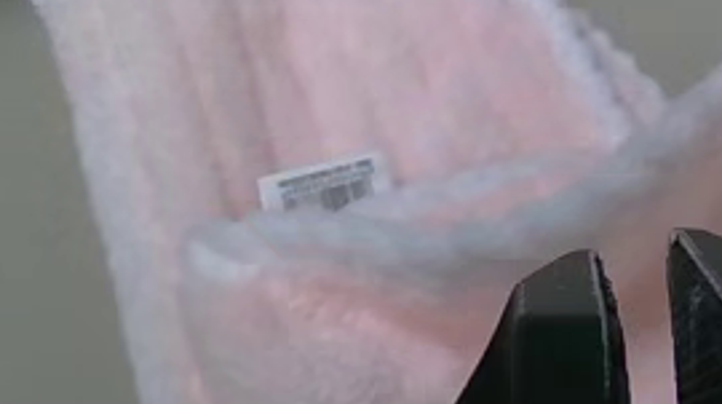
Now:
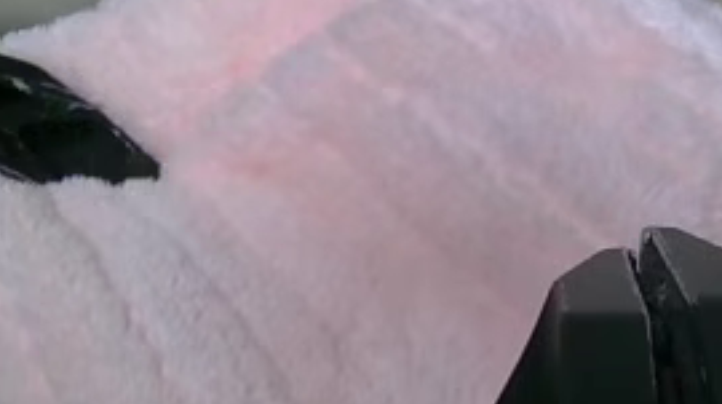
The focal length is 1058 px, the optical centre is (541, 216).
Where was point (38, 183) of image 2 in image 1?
moved
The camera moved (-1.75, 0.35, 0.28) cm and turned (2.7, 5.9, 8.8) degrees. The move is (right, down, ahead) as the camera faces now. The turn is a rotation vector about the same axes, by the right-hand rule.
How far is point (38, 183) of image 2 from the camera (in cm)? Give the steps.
In image 1: it moved, so can't triangulate
Depth by eye ≈ 15.1 cm
